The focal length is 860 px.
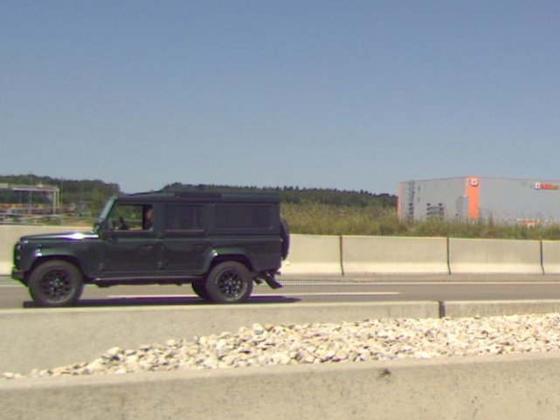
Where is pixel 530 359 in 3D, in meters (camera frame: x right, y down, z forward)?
(1.28, 0.74, 4.27)

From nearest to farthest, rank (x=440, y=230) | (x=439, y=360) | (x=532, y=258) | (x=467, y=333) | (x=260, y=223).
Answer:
(x=439, y=360)
(x=467, y=333)
(x=260, y=223)
(x=532, y=258)
(x=440, y=230)

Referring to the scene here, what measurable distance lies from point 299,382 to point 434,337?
1.78m

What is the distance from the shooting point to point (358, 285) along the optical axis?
20577 mm

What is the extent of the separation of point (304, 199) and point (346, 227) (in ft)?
3.11

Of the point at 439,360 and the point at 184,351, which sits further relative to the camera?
the point at 184,351

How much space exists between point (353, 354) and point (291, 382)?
3.35 feet

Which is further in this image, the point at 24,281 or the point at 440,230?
the point at 440,230

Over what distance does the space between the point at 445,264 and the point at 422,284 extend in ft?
18.7

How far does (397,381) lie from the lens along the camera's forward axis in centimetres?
407

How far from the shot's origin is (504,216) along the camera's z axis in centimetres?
3164

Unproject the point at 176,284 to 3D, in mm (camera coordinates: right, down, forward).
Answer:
(-1720, 1251, 15928)

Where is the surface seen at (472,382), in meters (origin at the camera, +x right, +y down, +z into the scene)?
(0.94, 0.83, 4.18)

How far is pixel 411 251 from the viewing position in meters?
26.2

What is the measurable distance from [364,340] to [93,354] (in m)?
1.82

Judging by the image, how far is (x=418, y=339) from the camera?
5446mm

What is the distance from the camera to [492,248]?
27043 mm

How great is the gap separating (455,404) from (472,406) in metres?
0.10

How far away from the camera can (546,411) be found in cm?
428

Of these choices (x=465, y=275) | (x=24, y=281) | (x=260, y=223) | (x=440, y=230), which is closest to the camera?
(x=260, y=223)

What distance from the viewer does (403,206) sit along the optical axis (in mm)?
30609

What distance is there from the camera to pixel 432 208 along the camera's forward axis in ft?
102
